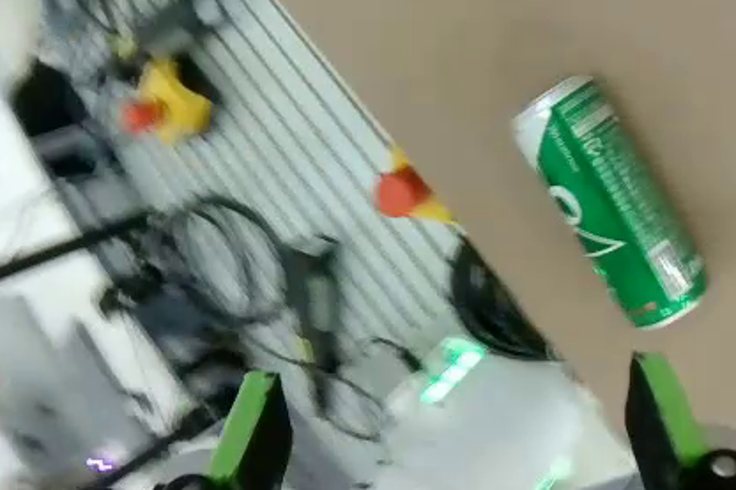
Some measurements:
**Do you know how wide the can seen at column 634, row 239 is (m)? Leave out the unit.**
0.049

